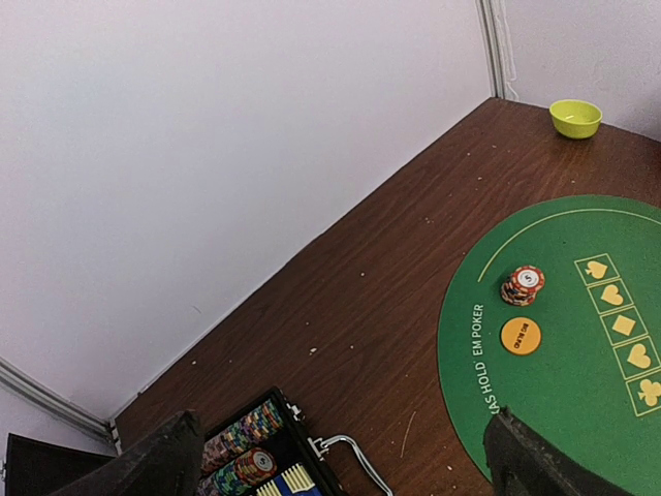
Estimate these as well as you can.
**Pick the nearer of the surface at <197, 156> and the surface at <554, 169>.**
surface at <197, 156>

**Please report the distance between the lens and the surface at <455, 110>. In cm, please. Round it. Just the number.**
73

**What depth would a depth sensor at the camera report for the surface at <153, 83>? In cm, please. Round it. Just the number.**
37

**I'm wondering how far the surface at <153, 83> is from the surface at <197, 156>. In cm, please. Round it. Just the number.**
12

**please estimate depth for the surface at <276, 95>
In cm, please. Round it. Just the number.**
48

